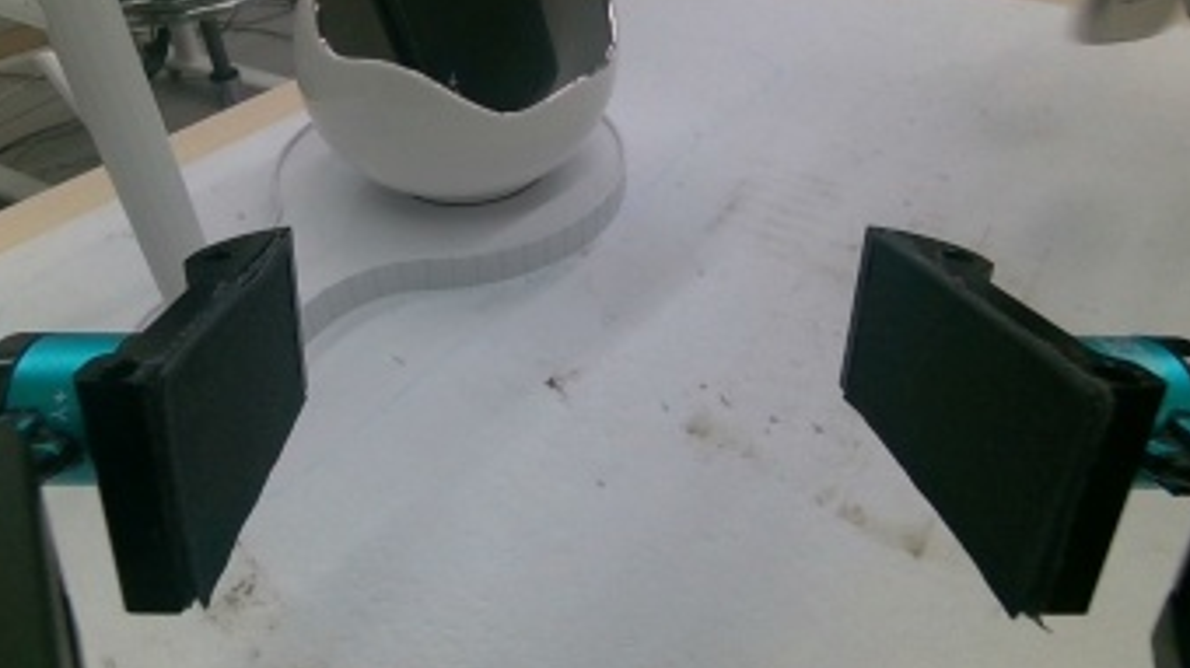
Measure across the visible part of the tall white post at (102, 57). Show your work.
Real size ≈ 1.8 cm
Edges: (68, 73), (132, 45)
Apparent size = √((132 − 68)² + (73 − 45)²) = 70 px
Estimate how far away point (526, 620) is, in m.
0.202
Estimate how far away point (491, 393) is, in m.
0.266
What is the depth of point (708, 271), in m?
0.312
